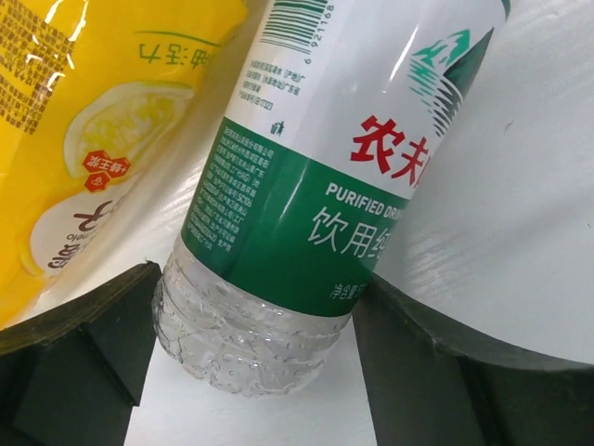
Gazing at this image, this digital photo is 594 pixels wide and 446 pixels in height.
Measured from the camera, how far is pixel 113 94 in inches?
4.14

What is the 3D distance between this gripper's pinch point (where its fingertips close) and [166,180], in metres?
0.057

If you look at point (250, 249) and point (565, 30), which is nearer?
point (250, 249)

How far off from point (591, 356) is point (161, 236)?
0.179m

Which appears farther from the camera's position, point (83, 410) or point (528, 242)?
point (528, 242)

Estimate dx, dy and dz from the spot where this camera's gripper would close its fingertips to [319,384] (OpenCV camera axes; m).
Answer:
(0.025, 0.052, 0.028)

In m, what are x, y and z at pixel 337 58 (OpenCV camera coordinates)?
(0.009, -0.037, 0.091)

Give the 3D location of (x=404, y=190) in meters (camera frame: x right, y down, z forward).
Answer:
(0.027, -0.008, 0.106)

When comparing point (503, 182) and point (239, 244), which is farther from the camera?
point (503, 182)

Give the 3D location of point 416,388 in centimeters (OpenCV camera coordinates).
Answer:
(2.4, 3.4, 8.4)

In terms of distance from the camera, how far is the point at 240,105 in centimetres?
10.4

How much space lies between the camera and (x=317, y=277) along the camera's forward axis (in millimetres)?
105

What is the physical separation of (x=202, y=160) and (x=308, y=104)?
8.1 cm

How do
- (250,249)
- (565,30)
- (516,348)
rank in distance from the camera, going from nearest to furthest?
(516,348) → (250,249) → (565,30)

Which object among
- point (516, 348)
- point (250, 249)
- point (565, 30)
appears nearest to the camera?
point (516, 348)

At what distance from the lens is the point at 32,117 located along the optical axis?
101mm

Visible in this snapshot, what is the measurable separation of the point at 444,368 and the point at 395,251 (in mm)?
93

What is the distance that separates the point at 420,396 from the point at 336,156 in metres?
0.054

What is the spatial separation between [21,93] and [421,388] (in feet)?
0.386

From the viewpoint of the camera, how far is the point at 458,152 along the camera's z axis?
15.3 cm

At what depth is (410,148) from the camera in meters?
0.100

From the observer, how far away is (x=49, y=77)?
9.7 centimetres

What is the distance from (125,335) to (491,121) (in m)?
0.142

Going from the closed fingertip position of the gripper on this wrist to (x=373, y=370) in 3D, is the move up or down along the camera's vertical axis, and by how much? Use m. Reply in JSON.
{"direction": "down", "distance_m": 0.024}

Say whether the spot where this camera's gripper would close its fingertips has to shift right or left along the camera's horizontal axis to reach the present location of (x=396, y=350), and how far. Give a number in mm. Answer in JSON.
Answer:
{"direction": "right", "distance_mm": 39}

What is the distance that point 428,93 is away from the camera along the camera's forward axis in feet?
0.313

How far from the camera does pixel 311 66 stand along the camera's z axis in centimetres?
9.3
